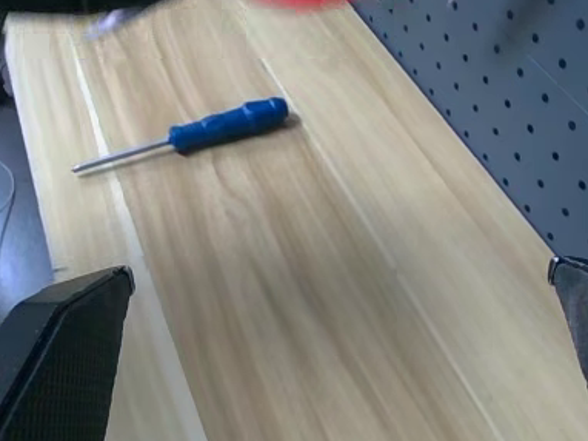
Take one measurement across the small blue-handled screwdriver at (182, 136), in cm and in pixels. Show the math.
Actual size ≈ 15.3 cm
Opposite edges: (73, 166), (287, 108)
Size in the image = √((287 − 73)² + (166 − 108)²) = 222 px
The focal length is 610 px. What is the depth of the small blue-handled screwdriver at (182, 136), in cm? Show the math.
Depth = focal length × actual size ÷ size in the image = 610 × 15.3 ÷ 222 = 42.0 cm
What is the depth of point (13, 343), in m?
0.074
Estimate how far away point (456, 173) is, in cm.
41.4
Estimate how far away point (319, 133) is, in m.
0.437
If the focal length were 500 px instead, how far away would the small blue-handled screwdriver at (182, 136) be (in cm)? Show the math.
Depth = focal length × actual size ÷ size in the image = 500 × 15.3 ÷ 222 = 34.5 cm
